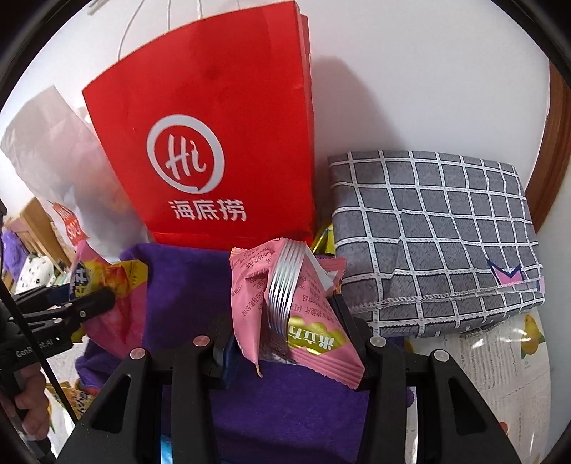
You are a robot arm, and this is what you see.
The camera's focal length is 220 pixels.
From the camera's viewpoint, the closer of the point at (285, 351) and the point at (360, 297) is the point at (285, 351).
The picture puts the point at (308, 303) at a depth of 75 mm.
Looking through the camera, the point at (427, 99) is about 206 mm away.
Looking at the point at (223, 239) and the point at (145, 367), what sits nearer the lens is the point at (145, 367).
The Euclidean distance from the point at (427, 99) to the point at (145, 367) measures 366 mm.
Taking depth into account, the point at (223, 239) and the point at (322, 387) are 192 mm apart.
